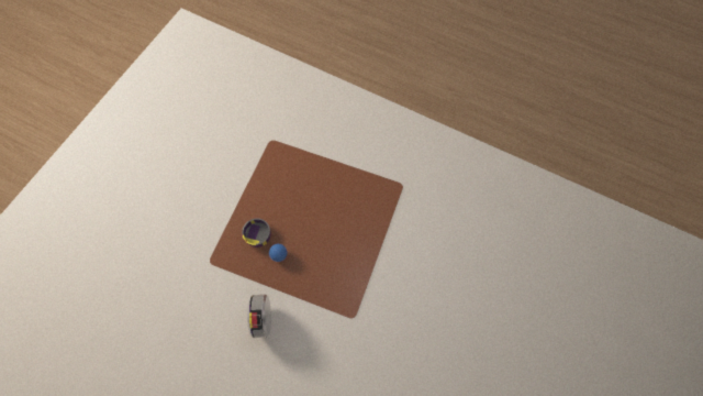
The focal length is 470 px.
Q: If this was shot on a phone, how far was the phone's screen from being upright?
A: about 68 degrees
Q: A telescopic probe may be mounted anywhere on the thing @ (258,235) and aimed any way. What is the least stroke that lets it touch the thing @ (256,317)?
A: about 0.12 m
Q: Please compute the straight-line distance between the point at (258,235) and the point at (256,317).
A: about 0.21 m
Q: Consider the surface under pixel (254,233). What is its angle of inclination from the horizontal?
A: about 0 degrees
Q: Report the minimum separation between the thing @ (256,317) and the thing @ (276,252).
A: about 0.08 m
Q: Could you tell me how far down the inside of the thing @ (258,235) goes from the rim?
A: about 0.02 m
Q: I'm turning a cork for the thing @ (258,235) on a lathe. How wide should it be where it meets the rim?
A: about 0.06 m
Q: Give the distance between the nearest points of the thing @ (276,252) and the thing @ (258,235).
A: about 0.02 m
